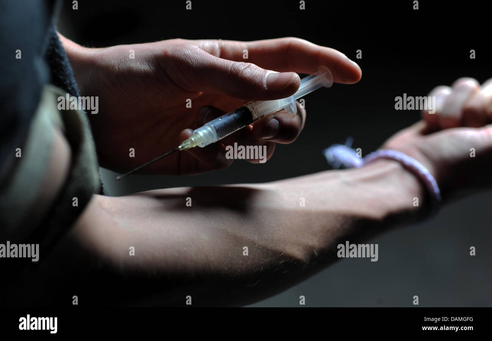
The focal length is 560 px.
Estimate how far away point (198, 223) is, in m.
0.29
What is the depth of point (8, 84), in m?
0.19
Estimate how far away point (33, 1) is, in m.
0.21
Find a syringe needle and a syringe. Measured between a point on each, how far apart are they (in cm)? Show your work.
Syringe needle: pixel (145, 164), depth: about 28.9 cm
Syringe: pixel (247, 115), depth: about 31.8 cm
Offset in the image plane: about 6.0 cm
Depth offset = 31.8 - 28.9 = 2.9 cm
Straight-line distance = sqrt(offset in the image plane^2 + depth offset^2) = sqrt(6.0^2 + 2.9^2) = 6.7 cm
